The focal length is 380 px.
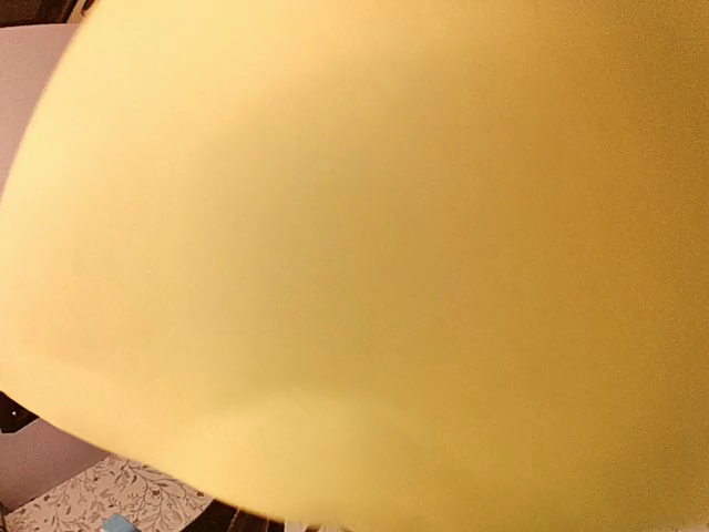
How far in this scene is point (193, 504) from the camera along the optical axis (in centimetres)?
49.0

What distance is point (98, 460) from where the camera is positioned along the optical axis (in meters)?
0.638
